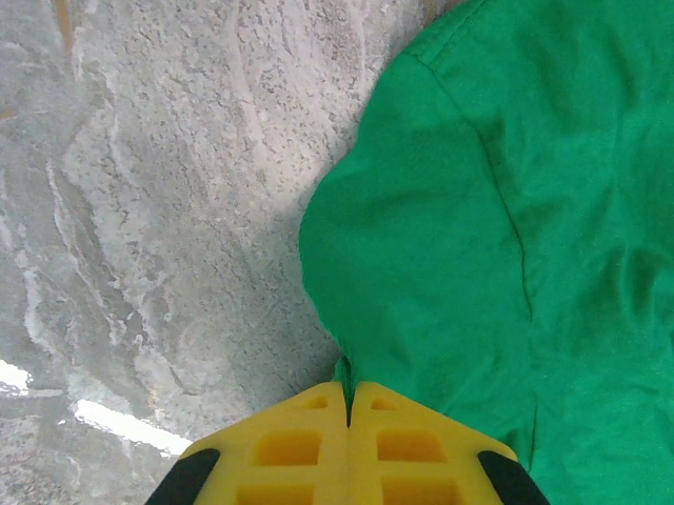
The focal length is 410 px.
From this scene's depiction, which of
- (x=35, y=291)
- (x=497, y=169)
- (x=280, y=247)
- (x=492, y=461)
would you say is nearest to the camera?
(x=492, y=461)

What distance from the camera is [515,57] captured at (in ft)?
0.505

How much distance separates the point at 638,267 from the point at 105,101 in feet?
0.765

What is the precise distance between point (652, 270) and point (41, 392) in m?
0.254

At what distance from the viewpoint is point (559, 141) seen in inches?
6.64

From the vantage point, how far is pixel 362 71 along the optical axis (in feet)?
0.464

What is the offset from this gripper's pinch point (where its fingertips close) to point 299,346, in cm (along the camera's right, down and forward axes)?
(-1.7, -0.1, 5.6)

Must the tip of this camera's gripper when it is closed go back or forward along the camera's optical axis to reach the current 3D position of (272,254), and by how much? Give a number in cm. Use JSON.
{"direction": "forward", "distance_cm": 4.6}

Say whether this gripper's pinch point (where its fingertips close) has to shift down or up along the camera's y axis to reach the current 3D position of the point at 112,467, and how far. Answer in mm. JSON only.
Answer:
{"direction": "down", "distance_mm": 32}

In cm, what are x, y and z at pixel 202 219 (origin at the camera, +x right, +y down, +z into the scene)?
(-4.3, -1.0, 12.7)

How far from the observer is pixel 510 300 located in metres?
0.187

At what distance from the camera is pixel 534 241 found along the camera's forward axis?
180 millimetres

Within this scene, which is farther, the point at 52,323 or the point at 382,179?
the point at 382,179

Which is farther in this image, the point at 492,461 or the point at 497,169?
the point at 497,169

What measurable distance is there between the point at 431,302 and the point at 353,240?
0.154 feet

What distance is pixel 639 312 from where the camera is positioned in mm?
205

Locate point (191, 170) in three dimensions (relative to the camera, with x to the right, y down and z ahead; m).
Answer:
(-0.045, -0.025, 0.123)

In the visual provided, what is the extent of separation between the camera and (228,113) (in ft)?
0.410

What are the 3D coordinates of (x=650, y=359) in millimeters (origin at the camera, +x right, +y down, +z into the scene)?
(169, 58, 224)

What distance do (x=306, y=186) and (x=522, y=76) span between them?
3.74 inches

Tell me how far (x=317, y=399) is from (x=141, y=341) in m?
0.071

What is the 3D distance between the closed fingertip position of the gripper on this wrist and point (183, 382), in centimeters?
6.6

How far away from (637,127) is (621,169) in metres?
0.019

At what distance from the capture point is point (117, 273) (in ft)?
0.391

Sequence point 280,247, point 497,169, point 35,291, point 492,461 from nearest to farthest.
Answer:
point 492,461, point 35,291, point 280,247, point 497,169

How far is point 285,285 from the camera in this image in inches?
5.61

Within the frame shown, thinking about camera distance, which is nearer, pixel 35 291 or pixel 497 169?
pixel 35 291
